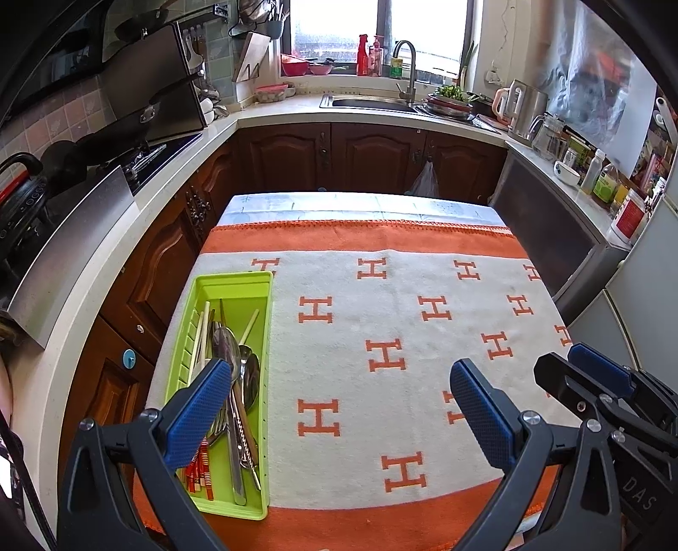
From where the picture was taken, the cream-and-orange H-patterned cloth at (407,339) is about 331 millimeters away.
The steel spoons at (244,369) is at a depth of 273 millimeters.
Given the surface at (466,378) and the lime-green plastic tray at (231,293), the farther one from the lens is the lime-green plastic tray at (231,293).
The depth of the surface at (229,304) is 355 millimeters.
